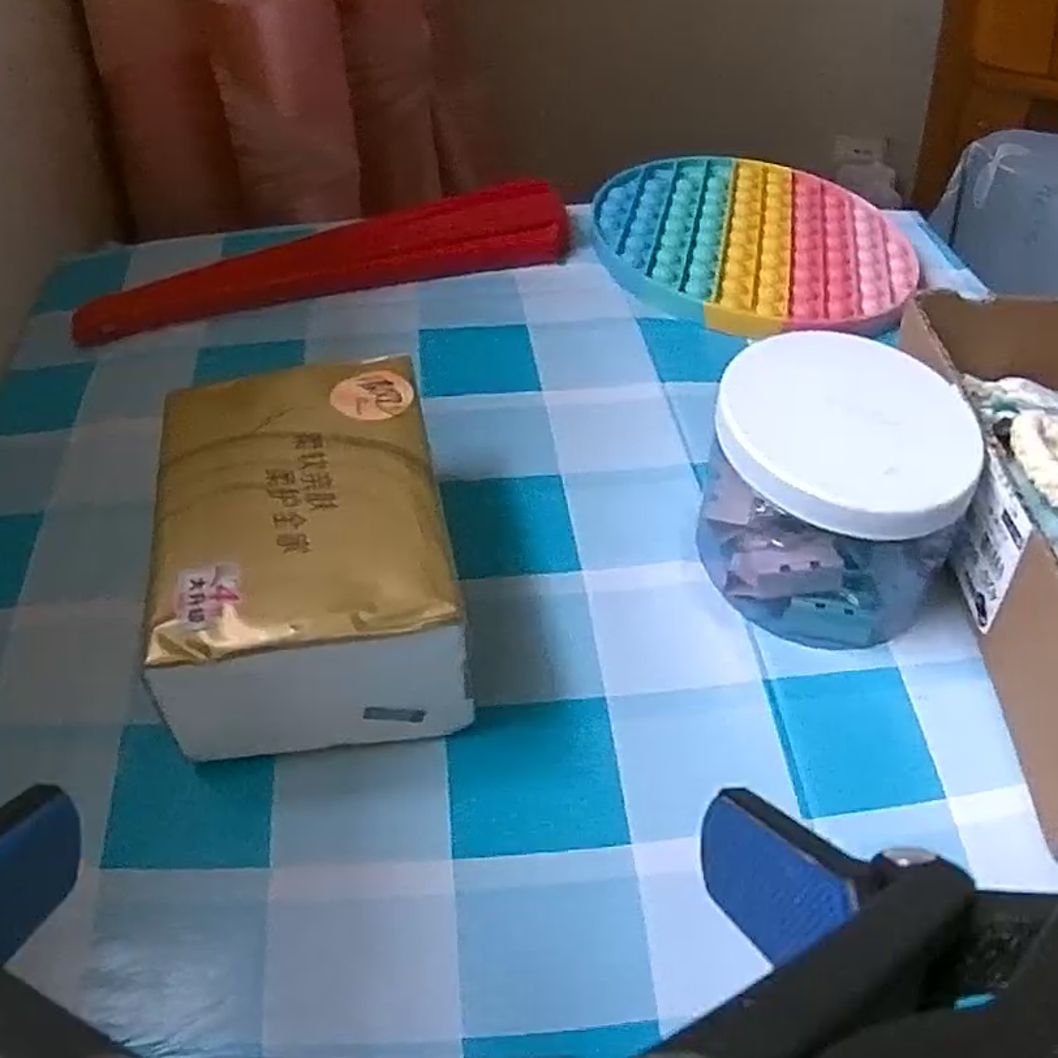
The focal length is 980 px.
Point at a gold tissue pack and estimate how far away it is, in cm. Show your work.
Pixel: (295, 550)
Endpoints: (150, 573), (451, 543)
Apparent size = √((451 - 150)² + (573 - 543)²) = 302 px
Real size ≈ 9.0 cm
Depth = focal length × real size / apparent size = 980 × 9.0 / 302 = 29.2 cm
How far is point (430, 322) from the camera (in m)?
0.47
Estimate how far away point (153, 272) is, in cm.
52.8
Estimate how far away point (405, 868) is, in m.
0.28
